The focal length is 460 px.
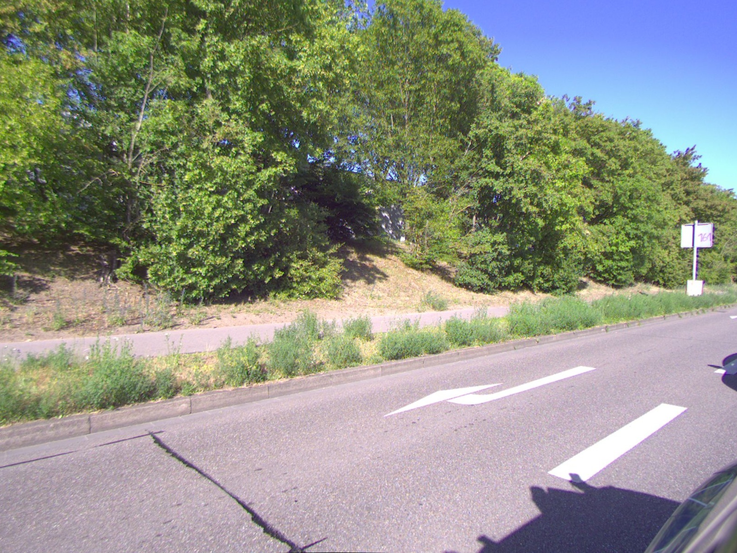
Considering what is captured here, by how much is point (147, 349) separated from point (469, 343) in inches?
227

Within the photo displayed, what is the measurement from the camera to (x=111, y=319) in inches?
327

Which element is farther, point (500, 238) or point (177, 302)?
point (500, 238)

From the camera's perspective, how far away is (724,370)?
25.5ft

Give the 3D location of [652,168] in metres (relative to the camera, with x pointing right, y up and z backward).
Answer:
(17.15, 6.31, -28.99)

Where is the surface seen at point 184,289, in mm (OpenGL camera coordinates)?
(-4450, -290, -10774)

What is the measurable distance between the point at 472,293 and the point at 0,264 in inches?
584

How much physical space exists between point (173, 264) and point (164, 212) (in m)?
1.36

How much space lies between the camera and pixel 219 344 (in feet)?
24.7

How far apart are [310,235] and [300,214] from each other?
672 mm

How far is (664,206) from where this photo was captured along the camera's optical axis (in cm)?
2897

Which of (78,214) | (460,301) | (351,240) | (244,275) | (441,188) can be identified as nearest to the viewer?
(78,214)

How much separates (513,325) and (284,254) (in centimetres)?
600

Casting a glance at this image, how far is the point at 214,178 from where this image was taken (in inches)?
384

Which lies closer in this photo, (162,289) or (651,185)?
(162,289)

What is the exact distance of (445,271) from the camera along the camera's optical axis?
19.6 metres

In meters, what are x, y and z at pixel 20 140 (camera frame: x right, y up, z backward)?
(-6.04, 2.28, -7.49)

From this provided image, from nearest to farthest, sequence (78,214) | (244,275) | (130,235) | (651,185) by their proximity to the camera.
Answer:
(78,214) → (244,275) → (130,235) → (651,185)

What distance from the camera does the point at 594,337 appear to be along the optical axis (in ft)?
38.9

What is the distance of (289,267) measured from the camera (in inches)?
483

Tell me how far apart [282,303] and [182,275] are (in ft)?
8.98

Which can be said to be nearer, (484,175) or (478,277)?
(484,175)

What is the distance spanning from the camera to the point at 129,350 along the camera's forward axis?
6208 millimetres
